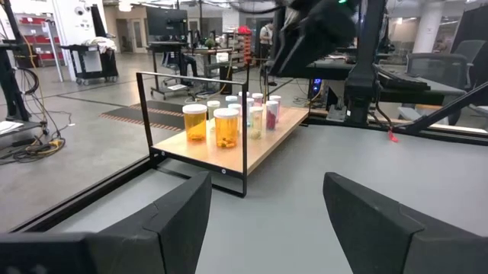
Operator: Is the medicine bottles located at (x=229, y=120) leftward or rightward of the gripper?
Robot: The medicine bottles located at (x=229, y=120)? left.
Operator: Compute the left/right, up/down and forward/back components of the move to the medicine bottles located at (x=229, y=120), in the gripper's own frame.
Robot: Move 0.042 m left, 0.064 m down and 0.330 m forward.
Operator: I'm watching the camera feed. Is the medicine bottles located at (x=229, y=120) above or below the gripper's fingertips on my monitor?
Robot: The medicine bottles located at (x=229, y=120) appears above the gripper's fingertips in the image.
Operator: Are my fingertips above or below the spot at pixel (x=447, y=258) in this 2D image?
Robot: In the 2D image, the fingertips are above the spot at pixel (x=447, y=258).
